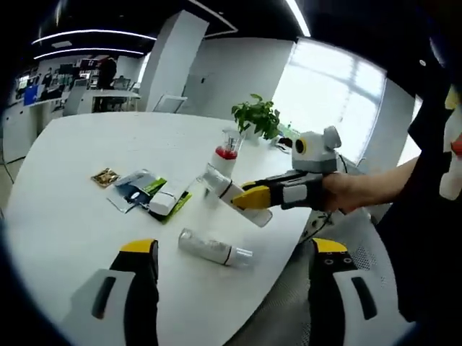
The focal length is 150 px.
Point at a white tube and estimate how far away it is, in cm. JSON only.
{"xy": [167, 200], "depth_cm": 25.7}
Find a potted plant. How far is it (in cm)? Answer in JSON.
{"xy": [254, 114], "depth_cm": 97.0}
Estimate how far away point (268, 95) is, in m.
2.43
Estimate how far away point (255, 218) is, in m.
0.21
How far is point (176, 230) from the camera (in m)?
0.25
